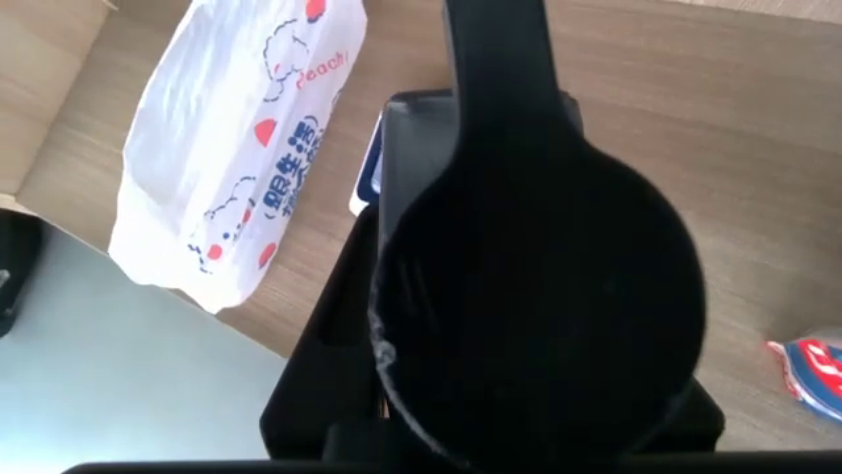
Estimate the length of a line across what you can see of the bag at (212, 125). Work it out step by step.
Actual size ≈ 18.9 cm
Edges: (143, 97), (309, 166)
Apparent size = √((309 − 143)² + (166 − 97)²) = 180 px
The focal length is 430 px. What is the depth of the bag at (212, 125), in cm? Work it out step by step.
Depth = focal length × actual size / apparent size = 430 × 18.9 / 180 = 45.1 cm
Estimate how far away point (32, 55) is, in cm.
58.7
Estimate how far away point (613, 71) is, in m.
0.419
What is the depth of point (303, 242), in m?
0.472
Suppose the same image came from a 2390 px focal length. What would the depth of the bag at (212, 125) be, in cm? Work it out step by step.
Depth = focal length × actual size / apparent size = 2390 × 18.9 / 180 = 250.9 cm
